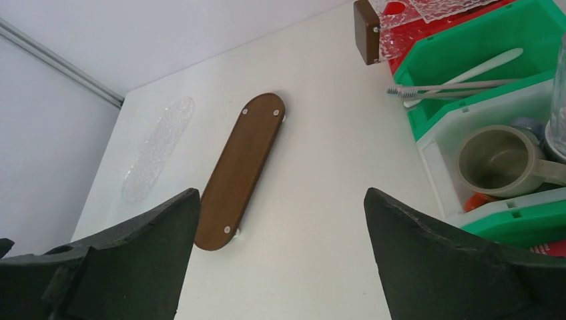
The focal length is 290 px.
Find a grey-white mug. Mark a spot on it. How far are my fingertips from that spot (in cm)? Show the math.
Where the fingertips would meet: at (282, 192), depth ≈ 14.9 cm
Grey-white mug: at (504, 167), depth ≈ 27.7 cm
Forward = object depth − fingertip depth = 27.7 − 14.9 = 12.8 cm
Right of the fingertips ≈ 21.5 cm
Down from the fingertips ≈ -1.0 cm
Total distance = √(forward² + right² + down²) = √(12.8² + 21.5² + (-1.0)²) = 25.0 cm
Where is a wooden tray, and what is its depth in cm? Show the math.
Location: (236, 173)
Edge pixels: (204, 248), (269, 93)
Apparent size = √((269 − 204)² + (248 − 93)²) = 168 px
Physical size ≈ 30.6 cm
Depth = focal length × physical size ÷ apparent size = 290 × 30.6 ÷ 168 = 52.8 cm
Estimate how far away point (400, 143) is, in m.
0.418
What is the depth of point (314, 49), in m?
0.594
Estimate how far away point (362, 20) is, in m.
0.403
